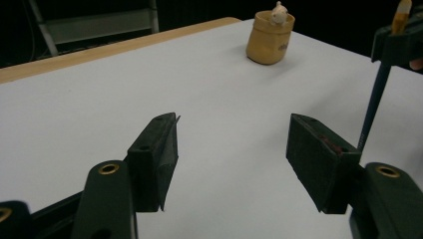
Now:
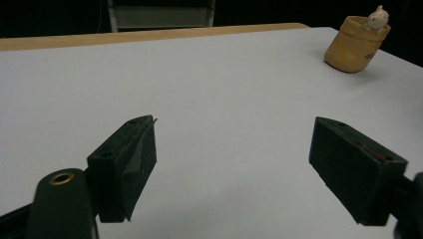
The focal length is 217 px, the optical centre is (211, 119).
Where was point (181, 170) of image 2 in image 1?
hidden
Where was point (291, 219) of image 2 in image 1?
[200, 228]
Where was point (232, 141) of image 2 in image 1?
hidden
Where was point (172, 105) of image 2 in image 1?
[88, 136]
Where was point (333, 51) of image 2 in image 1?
[252, 47]
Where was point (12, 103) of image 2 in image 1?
out of view
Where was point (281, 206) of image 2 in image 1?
[192, 217]
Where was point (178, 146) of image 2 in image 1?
hidden
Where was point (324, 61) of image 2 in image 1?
[247, 56]
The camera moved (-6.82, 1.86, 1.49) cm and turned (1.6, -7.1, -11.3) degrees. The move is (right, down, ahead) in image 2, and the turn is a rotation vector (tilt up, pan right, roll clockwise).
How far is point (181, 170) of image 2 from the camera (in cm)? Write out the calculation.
In image 1: hidden, so can't triangulate
Estimated depth ≈ 18.9 cm
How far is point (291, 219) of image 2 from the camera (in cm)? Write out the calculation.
In image 1: (200, 228)
Lens distortion: small
Corrected for the turn = (200, 228) rotated by (-1.6, 7.1, 11.3) degrees = (205, 233)
Shift in x = 205 − 291 = -86 px
Pixels from centre = 205 − 211 = -6 px
Depth = (focal length × move right − pixels from centre × move ahead) / shift = (217 × (-6.82) − (-6) × 1.49) / (-86) = (-1479.94 − (-8.94)) / (-86) = -1471 / (-86) = 17.1 cm
